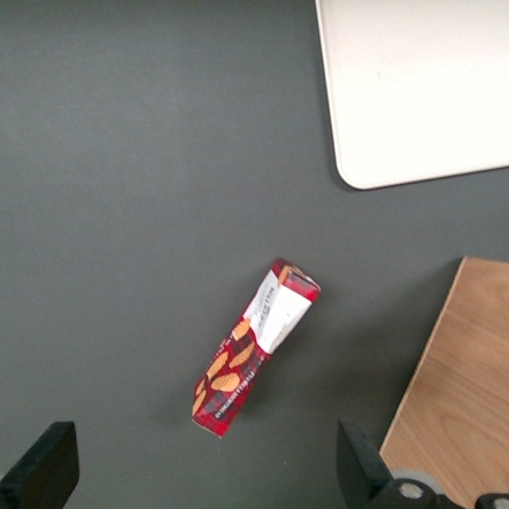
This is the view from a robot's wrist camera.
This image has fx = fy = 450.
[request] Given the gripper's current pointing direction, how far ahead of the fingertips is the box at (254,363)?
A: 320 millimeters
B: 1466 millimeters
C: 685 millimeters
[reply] A
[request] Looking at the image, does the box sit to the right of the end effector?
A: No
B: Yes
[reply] B
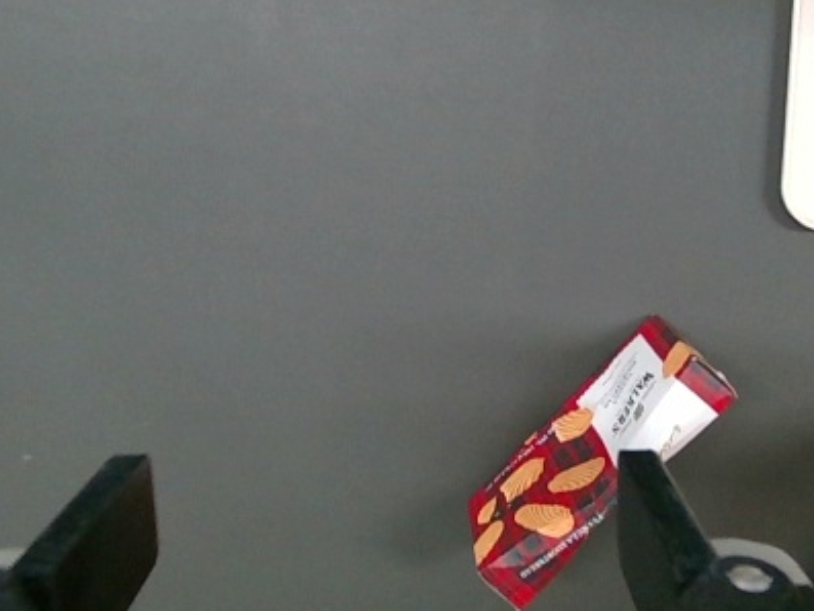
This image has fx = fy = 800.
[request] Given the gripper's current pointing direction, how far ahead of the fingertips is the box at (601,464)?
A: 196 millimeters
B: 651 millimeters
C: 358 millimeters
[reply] C
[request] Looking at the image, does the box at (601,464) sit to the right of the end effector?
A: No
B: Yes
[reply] B
